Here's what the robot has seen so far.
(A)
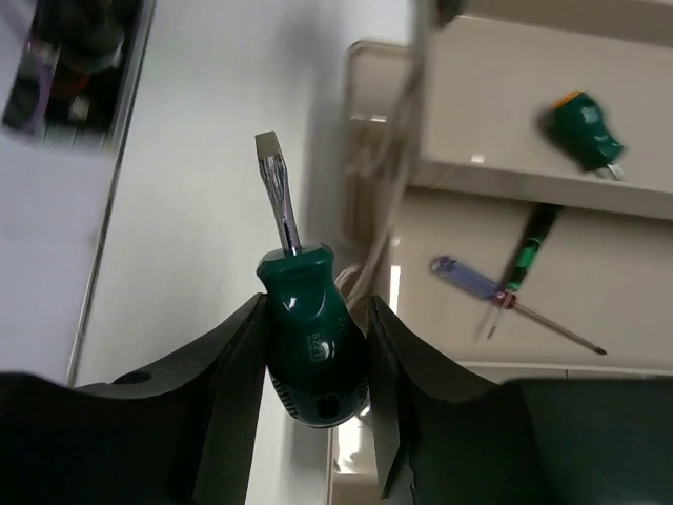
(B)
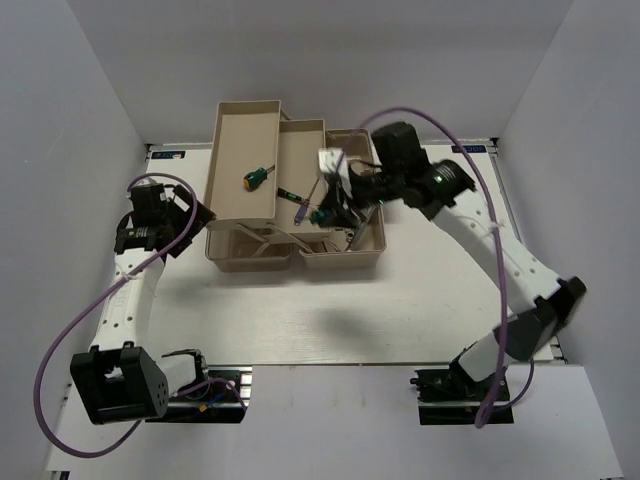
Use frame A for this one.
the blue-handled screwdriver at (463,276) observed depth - 340 mm.
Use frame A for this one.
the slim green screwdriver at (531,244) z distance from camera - 353 mm.
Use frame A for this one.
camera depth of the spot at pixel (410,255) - 348 mm.
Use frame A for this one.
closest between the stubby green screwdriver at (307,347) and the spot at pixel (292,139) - The stubby green screwdriver at (307,347).
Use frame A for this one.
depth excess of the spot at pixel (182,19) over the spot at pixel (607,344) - 157 mm.
